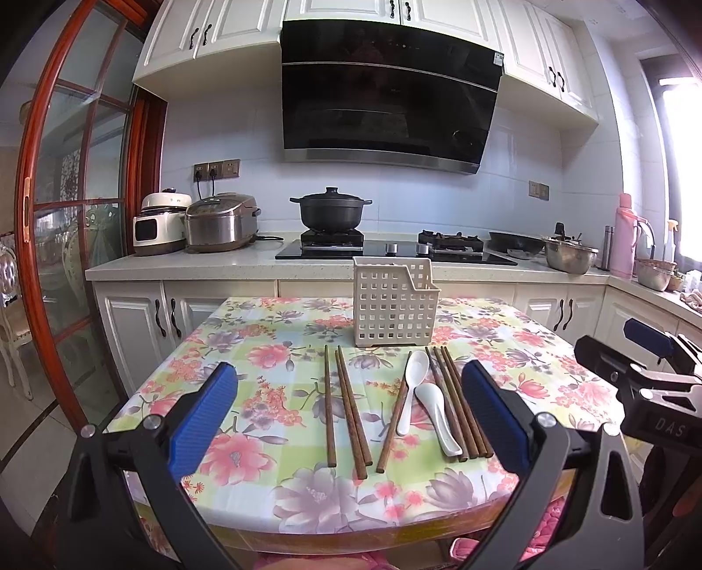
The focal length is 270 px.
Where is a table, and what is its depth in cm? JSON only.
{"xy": [272, 504], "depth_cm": 17.7}
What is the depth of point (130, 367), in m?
0.778
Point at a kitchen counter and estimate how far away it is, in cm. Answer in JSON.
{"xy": [184, 262], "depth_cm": 72.3}
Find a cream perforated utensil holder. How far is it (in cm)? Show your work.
Pixel: (395, 302)
Endpoints: (353, 303), (437, 305)
Apparent size = √((437 - 353)² + (305 - 303)²) = 84 px
Physical size ≈ 14.6 cm
Distance from the camera = focal length · physical size / apparent size = 270 · 14.6 / 84 = 46.9 cm
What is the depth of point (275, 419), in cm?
29.0
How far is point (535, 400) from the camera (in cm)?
30.1
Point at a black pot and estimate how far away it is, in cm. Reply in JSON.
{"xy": [331, 210], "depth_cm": 87.6}
